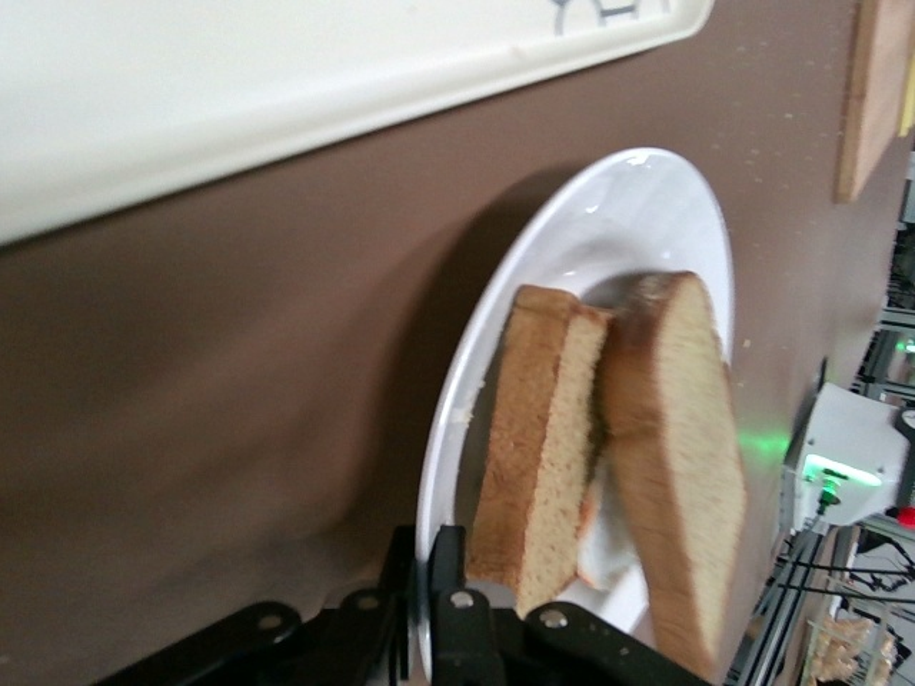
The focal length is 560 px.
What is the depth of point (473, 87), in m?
0.15
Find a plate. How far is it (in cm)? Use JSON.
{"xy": [639, 210], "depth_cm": 19.8}
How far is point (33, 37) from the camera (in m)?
0.09
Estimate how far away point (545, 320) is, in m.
0.15
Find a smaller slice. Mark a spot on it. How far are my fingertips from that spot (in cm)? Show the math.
Where the fingertips would meet: at (427, 558), depth ≈ 16.4 cm
Smaller slice: at (522, 549), depth ≈ 14.9 cm
Ahead = object depth − fingertip depth = 14.9 − 16.4 = -1.5 cm
Right of the fingertips ≈ 2.7 cm
Down from the fingertips ≈ -0.8 cm
Distance = √(ahead² + right² + down²) = √((-1.5)² + 2.7² + (-0.8)²) = 3.2 cm
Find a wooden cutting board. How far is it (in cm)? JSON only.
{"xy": [881, 57], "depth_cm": 54.8}
